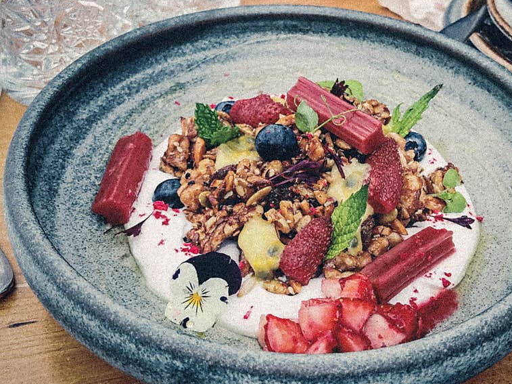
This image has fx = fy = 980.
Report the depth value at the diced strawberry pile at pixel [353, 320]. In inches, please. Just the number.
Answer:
15.3
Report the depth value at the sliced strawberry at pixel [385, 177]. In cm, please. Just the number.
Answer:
44.1
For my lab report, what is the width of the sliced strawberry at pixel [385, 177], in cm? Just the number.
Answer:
1.5
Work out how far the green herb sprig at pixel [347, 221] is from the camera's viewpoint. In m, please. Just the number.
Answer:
0.423
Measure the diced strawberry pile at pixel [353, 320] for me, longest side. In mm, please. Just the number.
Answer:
79
